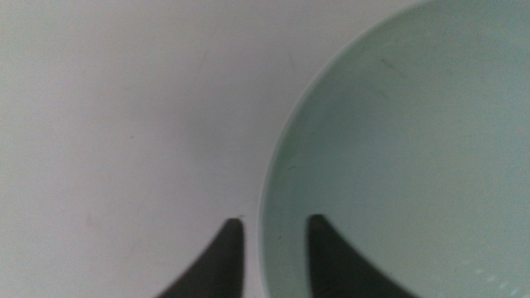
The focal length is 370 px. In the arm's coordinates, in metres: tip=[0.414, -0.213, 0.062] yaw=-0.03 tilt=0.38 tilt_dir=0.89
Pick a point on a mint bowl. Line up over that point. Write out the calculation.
Mint bowl: at (397, 157)
Going straight down, the gripper lands at: (255, 212)
Gap right in the picture ≈ 0.066 m
Gap up in the picture ≈ 0.018 m
Picture right, in the arm's axes = (cos(yaw), sin(yaw)) = (cos(-0.03), sin(-0.03)) = (1.000, -0.030)
Picture up, in the arm's axes = (-sin(yaw), cos(yaw)) = (0.030, 1.000)
Move = gap right × picture right + gap up × picture up = 0.066 × (1.000, -0.030) + 0.018 × (0.030, 1.000) = (0.067, 0.016) m
New position = tip + move = (0.414, -0.213) + (0.067, 0.016) = (0.481, -0.197) m
Length of the move = √(0.067² + 0.016²) = 0.069 m
Already lined up (within 0.02 m)? 0.069 ≥ 0.02, so no
